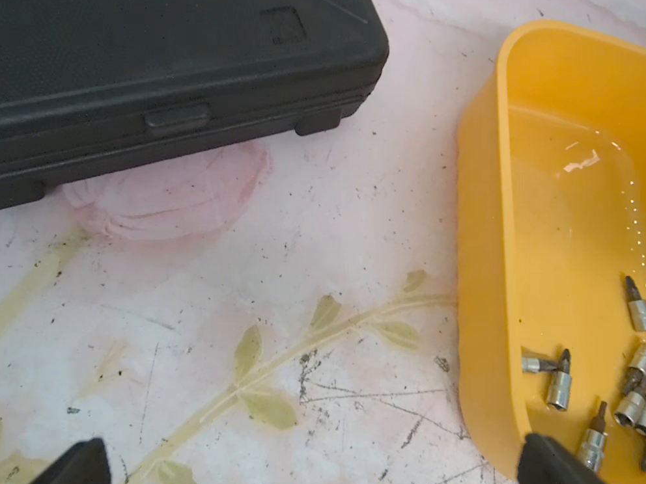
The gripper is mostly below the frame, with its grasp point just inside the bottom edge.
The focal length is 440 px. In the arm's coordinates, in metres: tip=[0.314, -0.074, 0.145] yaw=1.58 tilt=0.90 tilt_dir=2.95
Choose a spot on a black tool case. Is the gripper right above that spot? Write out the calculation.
Black tool case: at (102, 3)
Going straight down, the gripper lands at: (252, 440)
Gap right in the picture ≈ -0.080 m
Gap up in the picture ≈ 0.164 m
Picture right, in the arm's axes = (cos(yaw), sin(yaw)) = (cos(1.58), sin(1.58)) = (-0.009, 1.000)
Picture up, in the arm's axes = (-sin(yaw), cos(yaw)) = (-1.000, -0.009)
Move = gap right × picture right + gap up × picture up = -0.080 × (-0.009, 1.000) + 0.164 × (-1.000, -0.009) = (-0.163, -0.081) m
New position = tip + move = (0.314, -0.074) + (-0.163, -0.081) = (0.151, -0.155) m
Length of the move = √((-0.163)² + (-0.081)²) = 0.182 m
Lined up (within 0.02 m)? 0.182 ≥ 0.02, so no
